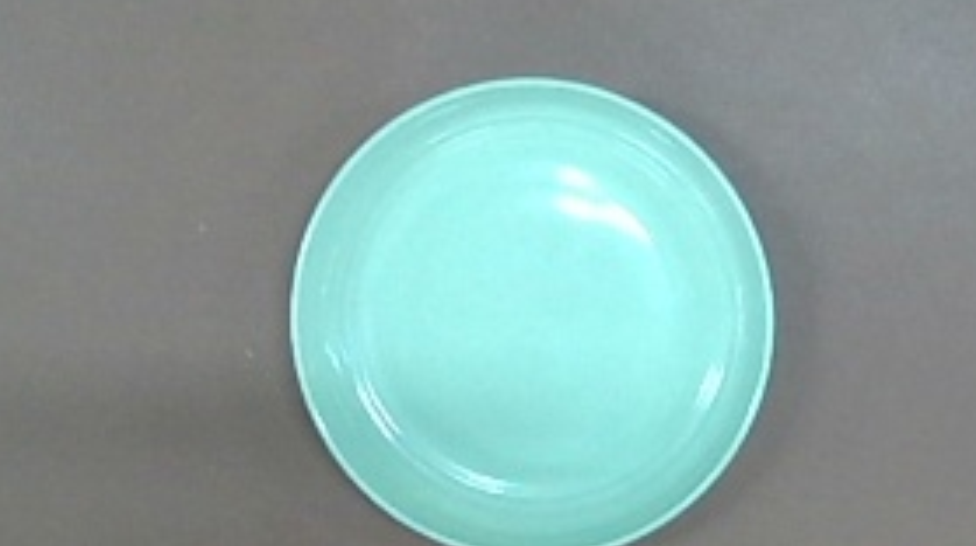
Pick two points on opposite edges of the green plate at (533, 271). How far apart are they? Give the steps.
True size ≈ 19.7 cm
Edge pixels: (292, 320), (771, 320)
Size in the image = 771 - 292 = 479 px
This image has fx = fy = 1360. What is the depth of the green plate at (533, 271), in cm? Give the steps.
Depth = focal length * true size / size in the image = 1360 * 19.7 / 479 = 55.9 cm
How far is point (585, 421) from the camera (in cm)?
58.1
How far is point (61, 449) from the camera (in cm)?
59.1
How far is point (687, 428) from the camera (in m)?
0.577
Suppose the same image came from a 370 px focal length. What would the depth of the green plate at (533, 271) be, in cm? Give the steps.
Depth = focal length * true size / size in the image = 370 * 19.7 / 479 = 15.2 cm
